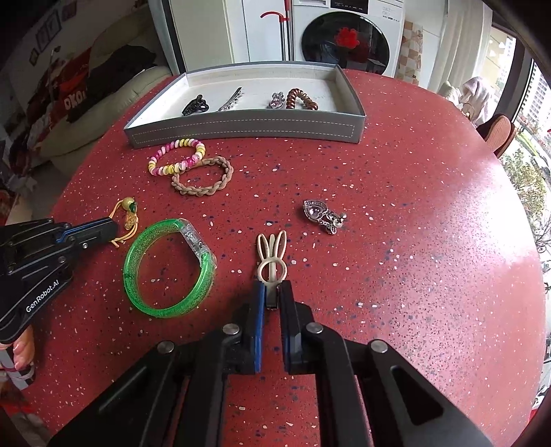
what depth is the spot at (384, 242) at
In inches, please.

Around 6 in

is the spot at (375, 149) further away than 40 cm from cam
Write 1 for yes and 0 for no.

0

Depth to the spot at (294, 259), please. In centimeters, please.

Around 14 cm

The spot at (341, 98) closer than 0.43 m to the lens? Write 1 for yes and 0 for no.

1

